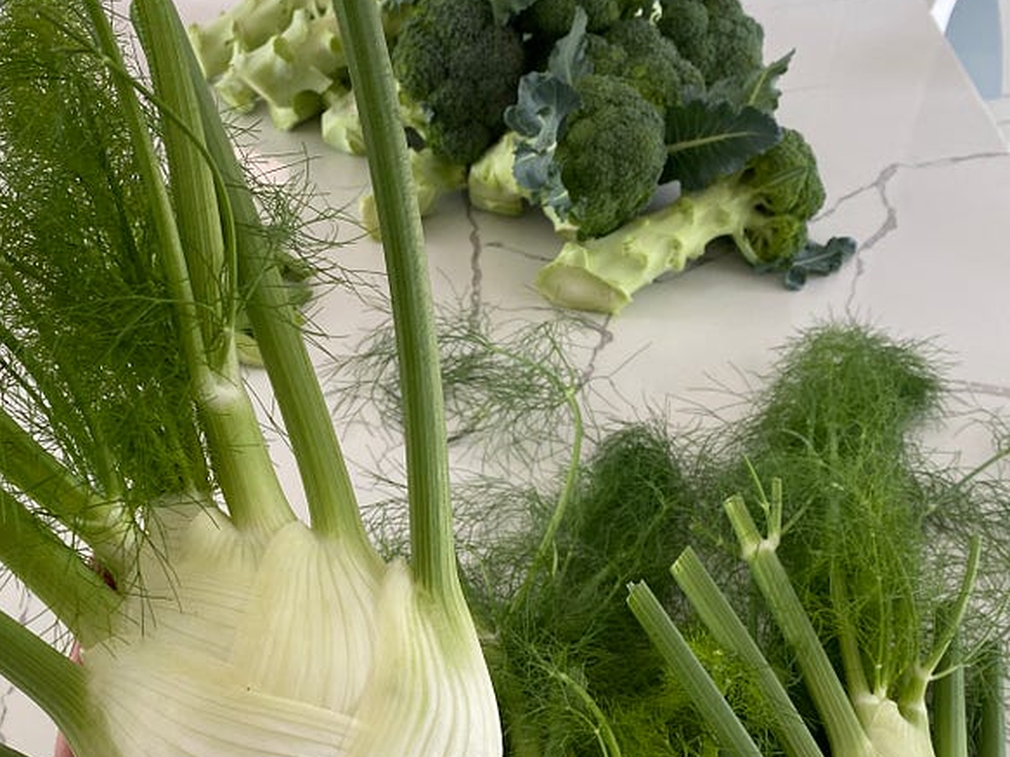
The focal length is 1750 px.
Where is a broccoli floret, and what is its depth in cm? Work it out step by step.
Position in the image: (704, 220)
Edges: (541, 286), (822, 196)
Size in the image = √((822 - 541)² + (286 - 196)²) = 295 px
Physical size ≈ 15.9 cm
Depth = focal length × physical size / size in the image = 1750 × 15.9 / 295 = 94.3 cm
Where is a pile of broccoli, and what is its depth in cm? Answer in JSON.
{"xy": [551, 82], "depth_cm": 90.1}
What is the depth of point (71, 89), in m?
0.632
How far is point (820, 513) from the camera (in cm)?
73.4
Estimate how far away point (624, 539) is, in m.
0.735
